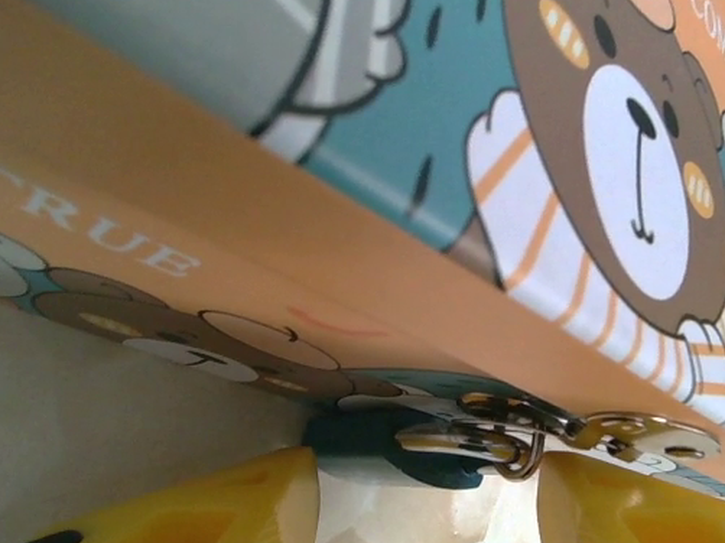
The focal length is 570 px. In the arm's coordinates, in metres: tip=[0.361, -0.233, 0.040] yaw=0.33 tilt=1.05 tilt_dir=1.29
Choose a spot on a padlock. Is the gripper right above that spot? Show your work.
Padlock: pixel (377, 445)
Where the gripper would land: (428, 479)
Gap right in the image ≈ -0.007 m
Gap up in the image ≈ 0.004 m
Image right, in the arm's axes = (cos(yaw), sin(yaw)) = (cos(0.33), sin(0.33)) = (0.946, 0.324)
Image up, in the arm's axes = (-sin(yaw), cos(yaw)) = (-0.324, 0.946)
Move = gap right · image right + gap up · image up = -0.007 · (0.946, 0.324) + 0.004 · (-0.324, 0.946) = (-0.008, 0.002) m
Target = tip + move = (0.361, -0.233) + (-0.008, 0.002) = (0.353, -0.231) m
Distance to move = √((-0.008)² + 0.002²) = 0.008 m
Lined up (within 0.02 m)? 0.008 < 0.02, so yes
